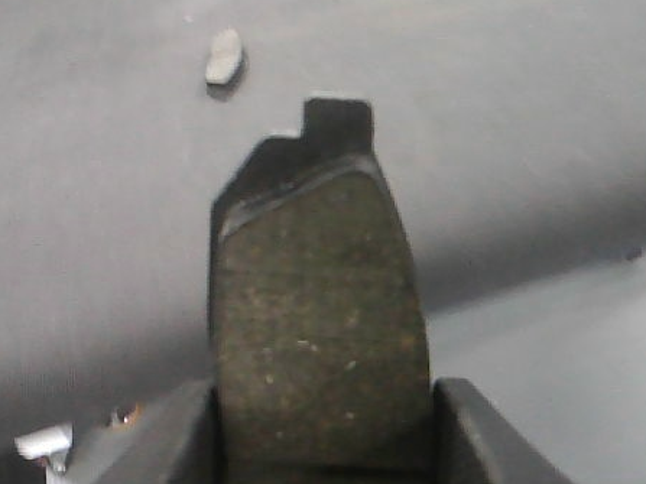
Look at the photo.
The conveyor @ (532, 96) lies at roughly 58.2 centimetres from the camera.
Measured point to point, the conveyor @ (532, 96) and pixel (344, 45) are 20.6 centimetres apart.
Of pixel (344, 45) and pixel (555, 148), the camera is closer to pixel (555, 148).
